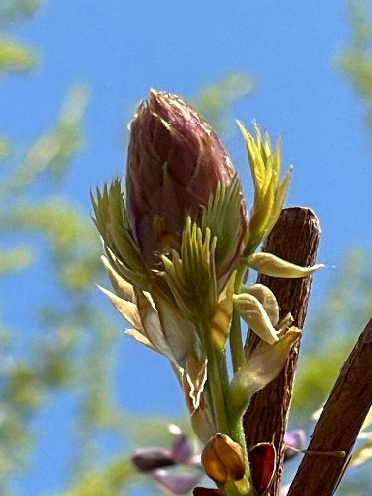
- How wide is the wisteria flower bud at column 170, row 172, so I know how far to open the claw?
- 1.4 cm
- How far is the green stem at column 215, row 382 from where the picture was taken?
- 16.3 cm
- What's the depth of the wisteria flower bud at column 170, row 172 in this frame?
- 16.5 cm
